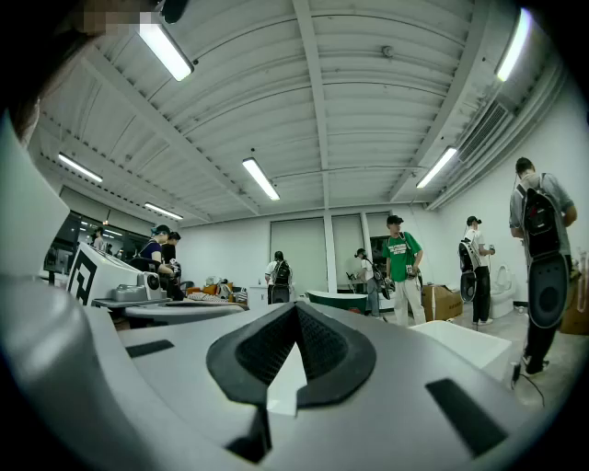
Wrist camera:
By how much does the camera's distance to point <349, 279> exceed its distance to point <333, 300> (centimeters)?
86 cm
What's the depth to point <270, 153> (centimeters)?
208 cm
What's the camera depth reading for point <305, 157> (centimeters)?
221 cm
